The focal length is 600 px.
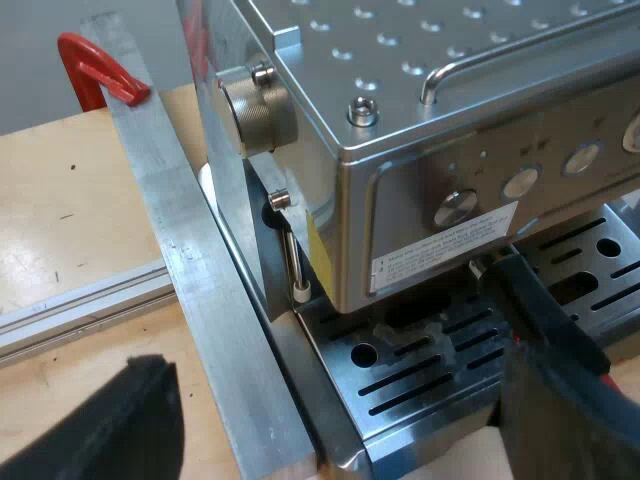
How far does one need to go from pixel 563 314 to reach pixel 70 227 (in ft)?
1.460

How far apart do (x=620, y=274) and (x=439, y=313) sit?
14.8 cm

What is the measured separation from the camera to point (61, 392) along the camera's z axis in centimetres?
47.9

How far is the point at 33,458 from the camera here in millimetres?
80

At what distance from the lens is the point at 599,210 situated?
0.511 meters

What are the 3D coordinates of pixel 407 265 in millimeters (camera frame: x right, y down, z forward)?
(33, 4, 253)

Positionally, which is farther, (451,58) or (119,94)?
(119,94)

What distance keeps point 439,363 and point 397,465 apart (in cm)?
7.6

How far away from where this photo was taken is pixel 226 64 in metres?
0.293

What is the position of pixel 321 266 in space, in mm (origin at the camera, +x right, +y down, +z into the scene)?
(-3, 5, 262)

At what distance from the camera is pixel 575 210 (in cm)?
28.4

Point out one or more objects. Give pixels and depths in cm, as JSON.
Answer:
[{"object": "coffee machine", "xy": [450, 90], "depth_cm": 19.9}, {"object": "raw aluminium bar", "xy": [190, 270], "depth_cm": 48.0}, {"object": "metal rail", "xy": [79, 304], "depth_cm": 49.4}, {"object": "red clamp", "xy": [95, 65], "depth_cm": 59.9}]

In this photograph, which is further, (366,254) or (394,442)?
(394,442)

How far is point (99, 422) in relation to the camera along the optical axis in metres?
0.089

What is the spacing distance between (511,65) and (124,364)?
0.396 meters

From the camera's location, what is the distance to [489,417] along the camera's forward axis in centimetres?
43.6

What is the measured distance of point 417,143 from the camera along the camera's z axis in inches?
7.69

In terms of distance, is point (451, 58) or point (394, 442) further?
point (394, 442)
